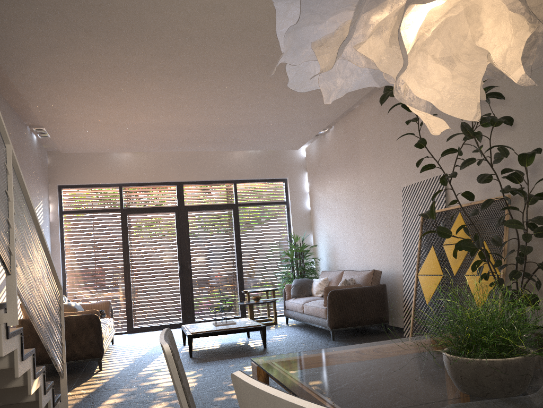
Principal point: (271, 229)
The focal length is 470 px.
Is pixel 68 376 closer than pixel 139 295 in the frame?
Yes

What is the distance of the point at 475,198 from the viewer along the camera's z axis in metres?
5.09

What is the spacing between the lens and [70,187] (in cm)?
897

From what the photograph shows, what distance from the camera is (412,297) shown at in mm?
6121

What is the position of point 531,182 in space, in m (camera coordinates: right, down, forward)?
(2.41, -0.44, 4.35)

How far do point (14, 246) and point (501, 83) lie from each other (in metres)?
4.49

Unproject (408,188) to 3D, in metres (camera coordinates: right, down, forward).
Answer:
(1.85, -0.56, 6.33)

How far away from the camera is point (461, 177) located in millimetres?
5294

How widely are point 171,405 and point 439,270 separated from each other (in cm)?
331

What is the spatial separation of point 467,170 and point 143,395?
161 inches

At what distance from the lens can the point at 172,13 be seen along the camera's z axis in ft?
13.9

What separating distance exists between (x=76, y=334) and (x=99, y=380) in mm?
738

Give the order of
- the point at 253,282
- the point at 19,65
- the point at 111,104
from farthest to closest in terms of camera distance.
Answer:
the point at 253,282 → the point at 111,104 → the point at 19,65

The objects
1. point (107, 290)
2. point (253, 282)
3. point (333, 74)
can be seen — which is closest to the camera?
point (333, 74)

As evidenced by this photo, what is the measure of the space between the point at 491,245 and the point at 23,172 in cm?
632

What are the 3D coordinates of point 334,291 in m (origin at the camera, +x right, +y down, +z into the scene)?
(0.88, 0.86, 6.49)

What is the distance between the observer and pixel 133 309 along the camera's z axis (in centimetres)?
914

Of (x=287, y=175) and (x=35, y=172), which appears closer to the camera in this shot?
(x=35, y=172)

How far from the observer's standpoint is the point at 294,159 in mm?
10093

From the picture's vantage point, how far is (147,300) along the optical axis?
9214 mm

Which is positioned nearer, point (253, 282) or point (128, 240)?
point (128, 240)

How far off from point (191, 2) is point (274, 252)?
6425mm

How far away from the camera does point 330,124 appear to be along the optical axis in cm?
852
